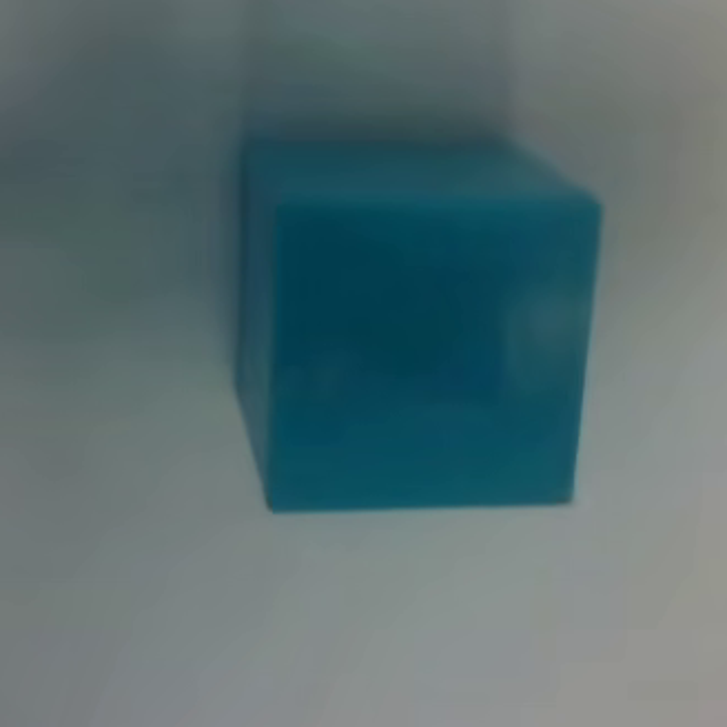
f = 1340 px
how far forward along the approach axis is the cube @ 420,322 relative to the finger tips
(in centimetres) 4.6 cm
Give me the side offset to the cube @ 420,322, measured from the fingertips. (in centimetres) right by 1.3 cm
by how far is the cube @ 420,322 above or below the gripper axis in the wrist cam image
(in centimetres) up by 1.3 cm
